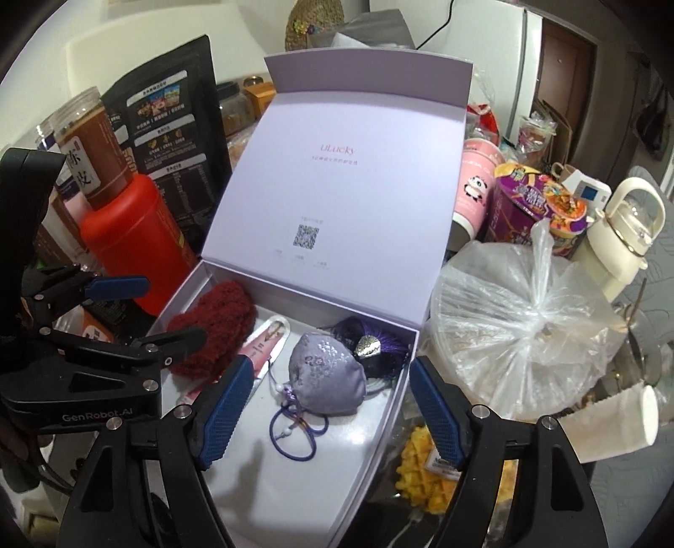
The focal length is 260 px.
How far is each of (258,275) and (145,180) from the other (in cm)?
15.7

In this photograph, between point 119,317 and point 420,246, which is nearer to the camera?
point 420,246

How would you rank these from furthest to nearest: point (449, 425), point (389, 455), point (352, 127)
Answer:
1. point (352, 127)
2. point (389, 455)
3. point (449, 425)

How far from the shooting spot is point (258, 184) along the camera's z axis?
23.3 cm

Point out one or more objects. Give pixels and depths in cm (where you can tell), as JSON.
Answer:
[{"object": "yellow snack pack", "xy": [421, 460], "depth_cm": 14.6}, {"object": "scrunchie", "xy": [219, 329], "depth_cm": 20.5}, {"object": "knotted clear plastic bag", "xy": [527, 329]}, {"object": "noodle cup", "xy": [531, 202], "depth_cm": 20.5}, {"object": "white bottle", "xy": [619, 236]}, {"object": "pouch", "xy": [329, 375], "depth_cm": 16.6}]

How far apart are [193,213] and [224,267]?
106mm

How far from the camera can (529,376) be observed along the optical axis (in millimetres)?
118

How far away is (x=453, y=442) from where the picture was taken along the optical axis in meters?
0.07

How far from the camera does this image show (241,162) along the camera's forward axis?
0.799ft

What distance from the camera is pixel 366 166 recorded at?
0.20 meters

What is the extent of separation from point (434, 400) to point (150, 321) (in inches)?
12.84

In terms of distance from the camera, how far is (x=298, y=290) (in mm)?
210

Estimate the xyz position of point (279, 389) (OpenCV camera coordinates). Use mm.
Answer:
(-47, 90, 215)

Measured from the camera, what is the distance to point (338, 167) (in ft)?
0.70

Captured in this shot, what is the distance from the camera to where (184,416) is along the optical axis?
69 mm

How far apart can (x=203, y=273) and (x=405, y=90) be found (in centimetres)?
28.1

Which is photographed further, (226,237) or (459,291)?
(226,237)

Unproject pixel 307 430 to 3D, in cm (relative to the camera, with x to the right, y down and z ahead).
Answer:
(-2.0, 11.6, 18.8)
